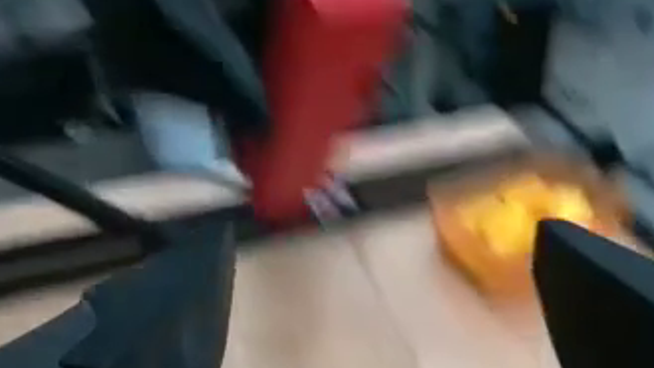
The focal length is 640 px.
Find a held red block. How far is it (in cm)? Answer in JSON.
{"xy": [321, 74], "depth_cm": 16.9}
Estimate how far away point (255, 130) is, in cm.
19.6
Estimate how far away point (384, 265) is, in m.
0.690
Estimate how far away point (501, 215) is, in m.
0.679
